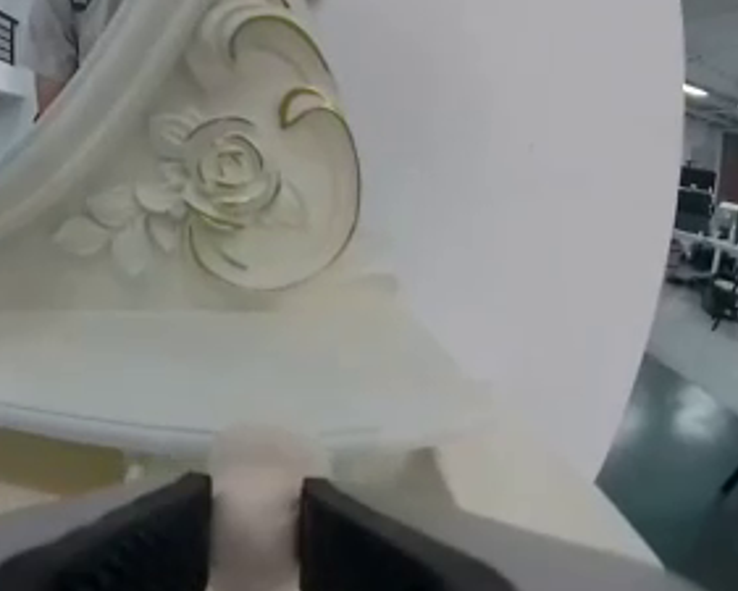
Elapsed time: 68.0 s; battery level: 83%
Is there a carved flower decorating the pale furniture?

Yes, there is.

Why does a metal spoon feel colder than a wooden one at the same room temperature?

Metal conducts heat away from your hand faster than wood does.

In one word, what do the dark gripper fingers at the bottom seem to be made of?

Plastic

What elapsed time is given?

The elapsed time given is 68.0 s.

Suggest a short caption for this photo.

Gripper beside ornate cream furniture

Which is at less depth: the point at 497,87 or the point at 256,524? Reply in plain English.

That's the point at 256,524.

